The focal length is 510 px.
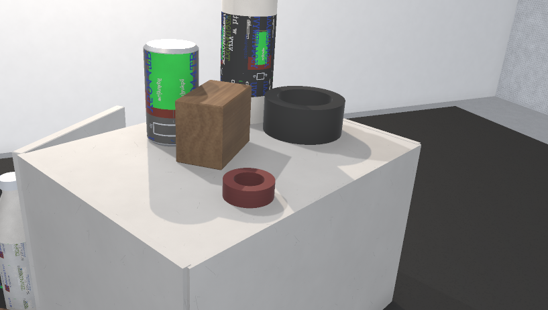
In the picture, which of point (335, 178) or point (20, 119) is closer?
point (335, 178)

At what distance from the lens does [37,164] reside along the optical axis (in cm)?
56.4

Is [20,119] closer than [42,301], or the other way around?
[42,301]

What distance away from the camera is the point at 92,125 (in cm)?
70.1

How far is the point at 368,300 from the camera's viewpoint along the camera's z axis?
0.722m

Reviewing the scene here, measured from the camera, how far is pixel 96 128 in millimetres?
710

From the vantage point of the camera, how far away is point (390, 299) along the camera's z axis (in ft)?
2.595

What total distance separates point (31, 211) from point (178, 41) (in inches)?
10.51

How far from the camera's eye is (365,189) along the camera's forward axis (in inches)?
23.79

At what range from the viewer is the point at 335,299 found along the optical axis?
2.087ft

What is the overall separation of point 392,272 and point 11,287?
54.0 centimetres

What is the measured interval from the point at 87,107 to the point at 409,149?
2.412m

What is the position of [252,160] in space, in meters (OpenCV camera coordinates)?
(-0.026, 0.007, 0.610)

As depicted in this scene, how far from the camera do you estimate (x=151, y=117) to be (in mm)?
623

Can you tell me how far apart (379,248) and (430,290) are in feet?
0.647

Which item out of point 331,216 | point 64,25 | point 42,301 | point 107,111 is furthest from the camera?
point 64,25

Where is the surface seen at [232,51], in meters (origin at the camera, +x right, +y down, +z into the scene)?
(-0.056, -0.140, 0.688)
